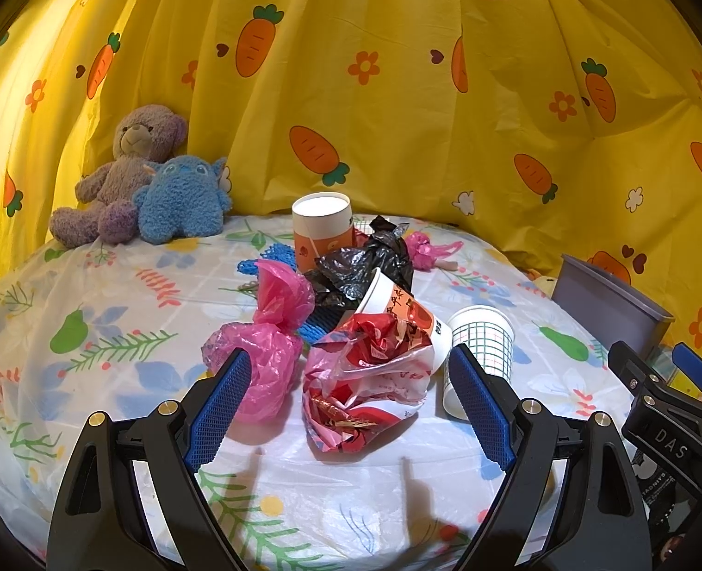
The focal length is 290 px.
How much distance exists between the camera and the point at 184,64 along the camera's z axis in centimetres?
41.4

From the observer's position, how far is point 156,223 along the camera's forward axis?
0.390m

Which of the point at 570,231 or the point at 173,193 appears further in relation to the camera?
the point at 570,231

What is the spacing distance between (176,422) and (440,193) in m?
0.593

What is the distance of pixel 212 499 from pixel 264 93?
1.828ft

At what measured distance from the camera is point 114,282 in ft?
0.939

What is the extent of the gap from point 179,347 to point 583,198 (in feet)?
2.991

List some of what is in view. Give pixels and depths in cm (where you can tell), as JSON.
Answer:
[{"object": "black plastic bag", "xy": [368, 264], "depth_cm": 24.3}, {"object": "yellow carrot-print curtain", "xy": [399, 98], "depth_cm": 46.5}, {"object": "orange-printed cup", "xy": [399, 311]}, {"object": "upright orange cup", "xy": [323, 231], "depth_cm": 23.8}, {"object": "purple teddy bear", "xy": [122, 176], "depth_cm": 42.6}, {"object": "crumpled red-and-white wrapper bag", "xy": [368, 389], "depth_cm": 16.0}]

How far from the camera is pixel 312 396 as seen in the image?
15.8cm

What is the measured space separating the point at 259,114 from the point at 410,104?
0.951ft

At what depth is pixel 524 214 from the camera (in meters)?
0.633

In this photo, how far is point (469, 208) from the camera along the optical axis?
56.8 centimetres

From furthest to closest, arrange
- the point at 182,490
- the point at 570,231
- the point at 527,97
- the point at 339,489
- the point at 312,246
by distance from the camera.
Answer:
the point at 570,231 → the point at 527,97 → the point at 312,246 → the point at 339,489 → the point at 182,490

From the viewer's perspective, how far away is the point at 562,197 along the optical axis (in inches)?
23.35

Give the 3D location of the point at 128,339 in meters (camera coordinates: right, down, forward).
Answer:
(-0.220, 0.055, 0.212)

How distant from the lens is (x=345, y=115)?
0.532 meters

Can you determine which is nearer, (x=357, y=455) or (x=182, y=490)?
(x=182, y=490)

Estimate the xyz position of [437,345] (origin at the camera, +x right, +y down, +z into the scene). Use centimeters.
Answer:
(6.5, 4.6, 20.4)
